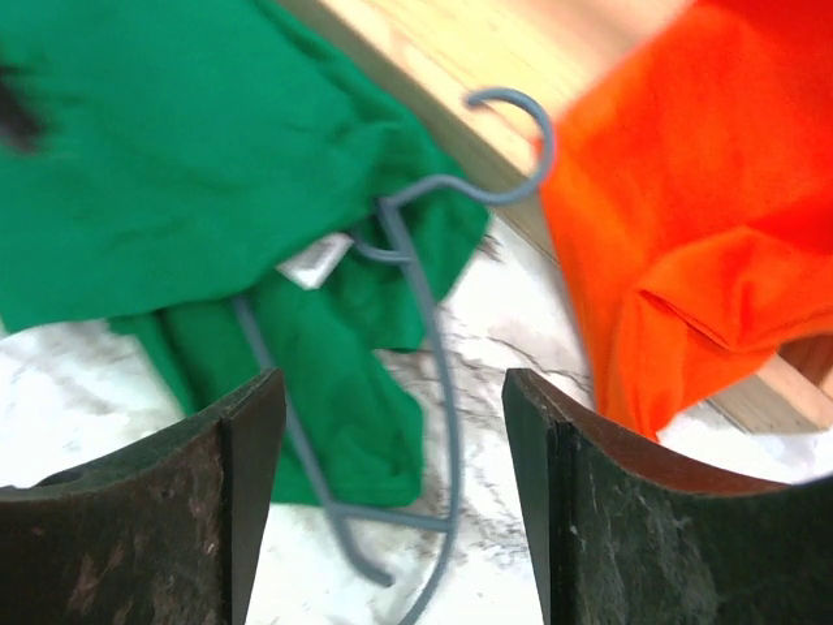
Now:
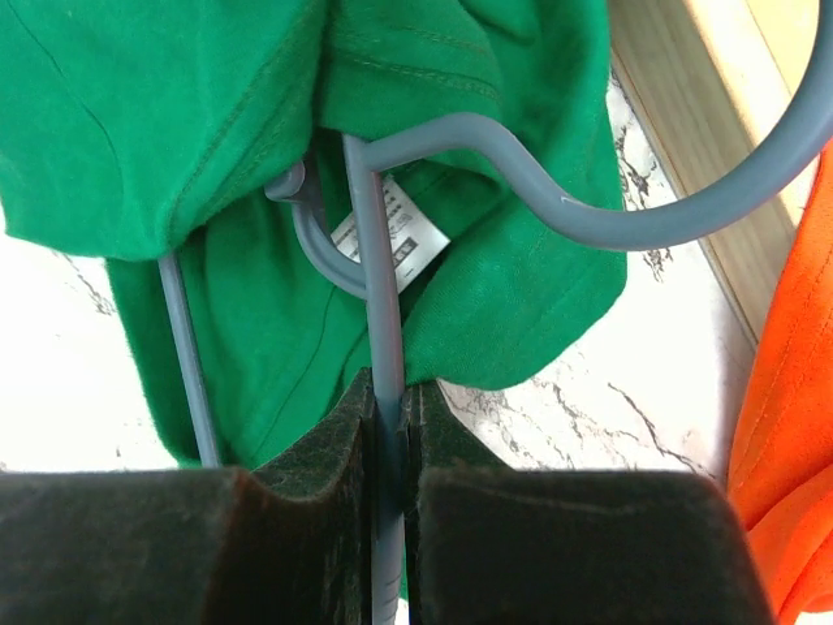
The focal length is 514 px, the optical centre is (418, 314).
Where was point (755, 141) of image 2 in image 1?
[496, 151]
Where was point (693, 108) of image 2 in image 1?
[461, 147]
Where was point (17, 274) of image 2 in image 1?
[30, 410]
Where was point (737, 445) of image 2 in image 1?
[586, 344]
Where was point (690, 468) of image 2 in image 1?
[570, 377]
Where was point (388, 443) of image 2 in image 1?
on the gripper
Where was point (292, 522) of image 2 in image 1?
on the gripper
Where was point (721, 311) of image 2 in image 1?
[544, 266]
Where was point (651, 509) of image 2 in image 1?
on the gripper
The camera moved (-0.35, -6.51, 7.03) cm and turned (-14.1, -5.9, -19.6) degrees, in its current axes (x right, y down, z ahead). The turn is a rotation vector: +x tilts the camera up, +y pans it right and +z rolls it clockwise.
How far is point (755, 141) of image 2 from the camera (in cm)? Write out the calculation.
Same point in image 1: (496, 151)
Lens distortion: small
Without the rotation = (496, 151) rotated by (14.1, 5.9, 19.6) degrees = (644, 45)
Parallax in x = 644 − 755 = -111 px
Pixels from centre = 644 − 418 = 226 px
Depth = (focal length × move right − pixels from centre × move ahead) / parallax = (514 × (-0.35) − 226 × 7.03) / (-111) = (-179.9 − 1588.78) / (-111) = -1768.68 / (-111) = 15.9 cm
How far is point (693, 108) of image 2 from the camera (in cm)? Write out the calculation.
Same point in image 1: (461, 147)
Lens distortion: small
Without the rotation = (461, 147) rotated by (14.1, 5.9, 19.6) degrees = (607, 27)
Parallax in x = 607 − 693 = -86 px
Pixels from centre = 607 − 418 = 189 px
Depth = (focal length × move right − pixels from centre × move ahead) / parallax = (514 × (-0.35) − 189 × 7.03) / (-86) = (-179.9 − 1328.67) / (-86) = -1508.57 / (-86) = 17.5 cm
